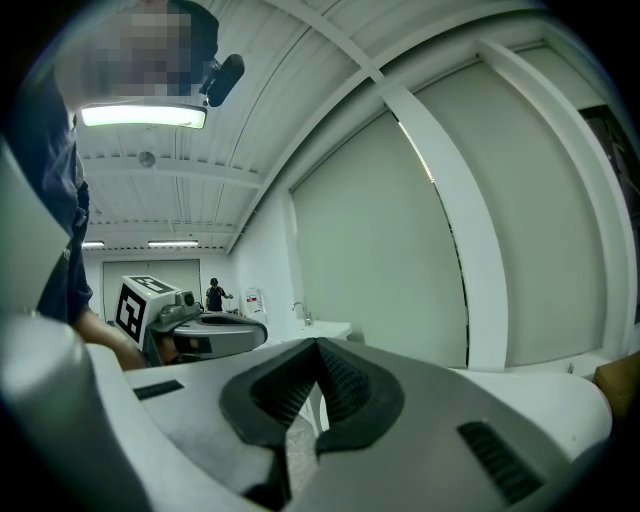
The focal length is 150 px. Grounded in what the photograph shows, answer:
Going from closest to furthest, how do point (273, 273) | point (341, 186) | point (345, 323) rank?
point (345, 323) < point (341, 186) < point (273, 273)

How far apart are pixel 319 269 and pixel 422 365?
4.864 feet

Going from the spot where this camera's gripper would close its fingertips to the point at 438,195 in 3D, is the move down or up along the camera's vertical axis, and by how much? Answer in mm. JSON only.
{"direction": "up", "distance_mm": 446}

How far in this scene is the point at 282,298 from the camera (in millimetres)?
1850

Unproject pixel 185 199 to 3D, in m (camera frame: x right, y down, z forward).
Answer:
(-2.210, -0.962, 1.891)

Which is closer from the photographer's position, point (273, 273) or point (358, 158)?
point (358, 158)

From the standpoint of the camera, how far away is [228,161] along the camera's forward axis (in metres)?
1.544

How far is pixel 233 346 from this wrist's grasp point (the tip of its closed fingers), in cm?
9.6

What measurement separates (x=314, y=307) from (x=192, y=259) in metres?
4.449

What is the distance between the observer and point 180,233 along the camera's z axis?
248.8 centimetres

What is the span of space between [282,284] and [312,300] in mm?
460

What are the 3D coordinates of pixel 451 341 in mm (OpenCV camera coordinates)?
(806, 514, 683)

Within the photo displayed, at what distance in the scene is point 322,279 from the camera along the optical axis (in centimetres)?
151.5

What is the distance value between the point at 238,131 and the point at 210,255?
13.246 ft

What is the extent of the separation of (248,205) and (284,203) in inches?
41.51

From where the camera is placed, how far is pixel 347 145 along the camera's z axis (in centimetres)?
126.9

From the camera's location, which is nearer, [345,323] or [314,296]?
[345,323]

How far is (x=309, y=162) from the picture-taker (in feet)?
5.076

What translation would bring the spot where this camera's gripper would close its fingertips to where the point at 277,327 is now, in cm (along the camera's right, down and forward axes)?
(-44.2, 67.1, 135.7)

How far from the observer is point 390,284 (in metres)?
1.012

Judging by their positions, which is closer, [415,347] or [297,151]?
[415,347]

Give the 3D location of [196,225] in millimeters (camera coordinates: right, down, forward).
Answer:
(-2649, -699, 2659)

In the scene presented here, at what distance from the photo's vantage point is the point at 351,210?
1258mm

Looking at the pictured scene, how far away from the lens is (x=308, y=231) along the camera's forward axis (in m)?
1.684

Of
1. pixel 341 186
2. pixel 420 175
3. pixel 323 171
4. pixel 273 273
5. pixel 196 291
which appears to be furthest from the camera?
pixel 196 291

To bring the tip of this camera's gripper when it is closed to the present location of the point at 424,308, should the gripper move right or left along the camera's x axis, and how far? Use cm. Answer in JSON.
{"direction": "right", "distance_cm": 67.4}

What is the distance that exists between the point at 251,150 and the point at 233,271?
363.2 centimetres
